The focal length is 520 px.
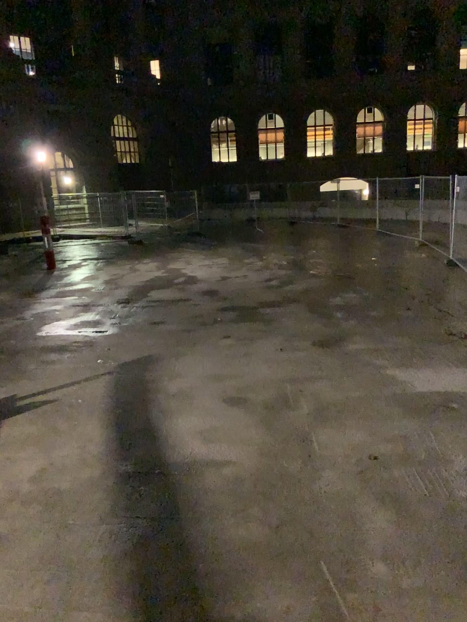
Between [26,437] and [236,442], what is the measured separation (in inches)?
70.1

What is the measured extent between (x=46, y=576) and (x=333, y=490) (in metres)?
1.83

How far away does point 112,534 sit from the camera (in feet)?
10.4

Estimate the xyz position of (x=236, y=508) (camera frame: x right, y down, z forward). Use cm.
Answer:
(2, 132, 333)

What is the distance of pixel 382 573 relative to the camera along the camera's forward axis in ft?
9.10

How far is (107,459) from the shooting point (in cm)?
396

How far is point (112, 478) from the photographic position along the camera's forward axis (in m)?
3.71

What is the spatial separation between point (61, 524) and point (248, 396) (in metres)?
2.15

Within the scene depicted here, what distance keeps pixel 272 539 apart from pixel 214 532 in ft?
1.17

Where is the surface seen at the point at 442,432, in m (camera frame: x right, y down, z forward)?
(1.66, 1.01, 4.08)

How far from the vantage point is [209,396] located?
16.3 ft

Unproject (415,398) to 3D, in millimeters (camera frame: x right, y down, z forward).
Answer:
(1660, 854, 4672)

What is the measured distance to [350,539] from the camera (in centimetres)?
302

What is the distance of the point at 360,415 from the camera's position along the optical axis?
443 cm

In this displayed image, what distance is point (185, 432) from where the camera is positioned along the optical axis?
430 centimetres

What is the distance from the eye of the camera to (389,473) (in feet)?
11.8
